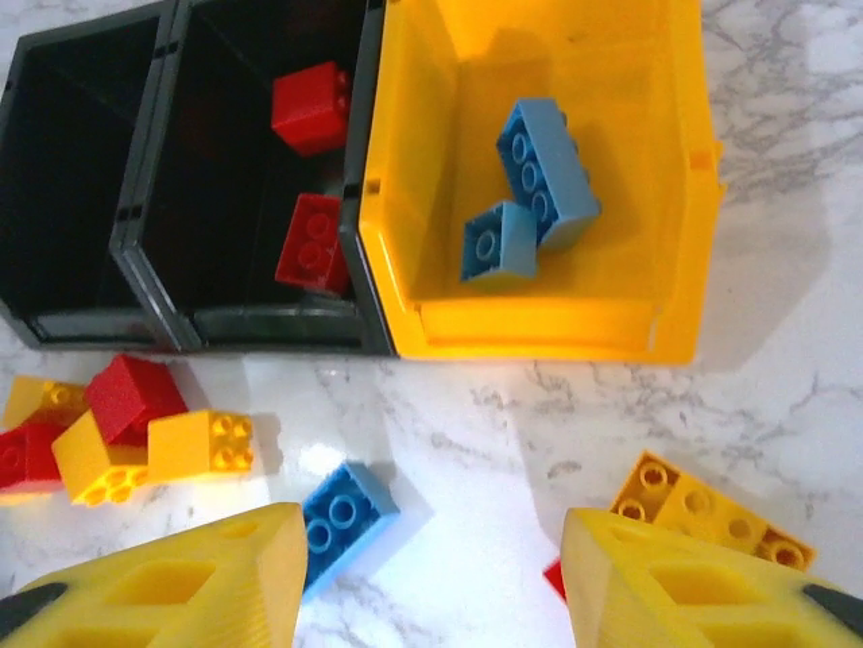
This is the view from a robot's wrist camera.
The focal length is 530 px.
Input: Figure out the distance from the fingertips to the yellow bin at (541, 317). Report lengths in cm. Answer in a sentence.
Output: The yellow bin at (541, 317) lies roughly 12.9 centimetres from the fingertips.
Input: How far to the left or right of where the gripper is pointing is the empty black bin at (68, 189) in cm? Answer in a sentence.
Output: The arm's lateral step to align the jaws with the empty black bin at (68, 189) is 23.2 centimetres left.
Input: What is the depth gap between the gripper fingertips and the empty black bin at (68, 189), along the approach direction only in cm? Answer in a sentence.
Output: Measured along the approach axis, the fingertips are short of the empty black bin at (68, 189) by 26.5 centimetres.
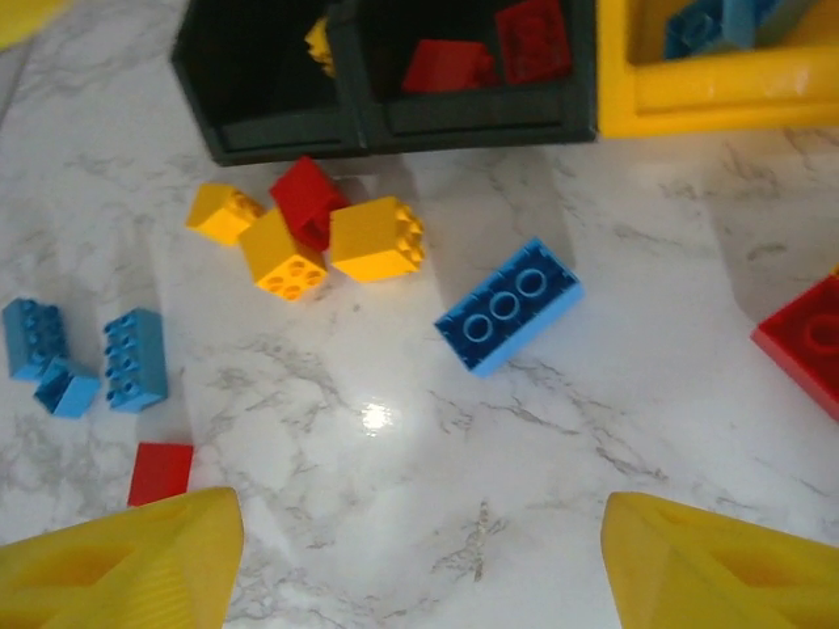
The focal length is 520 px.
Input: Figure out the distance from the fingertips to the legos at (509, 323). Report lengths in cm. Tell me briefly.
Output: The legos at (509, 323) lies roughly 15.6 centimetres from the fingertips.
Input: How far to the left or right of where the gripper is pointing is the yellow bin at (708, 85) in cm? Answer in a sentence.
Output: The arm's lateral step to align the jaws with the yellow bin at (708, 85) is 11.5 centimetres right.
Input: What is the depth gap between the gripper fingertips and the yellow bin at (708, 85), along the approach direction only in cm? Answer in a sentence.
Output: Measured along the approach axis, the fingertips are short of the yellow bin at (708, 85) by 15.9 centimetres.
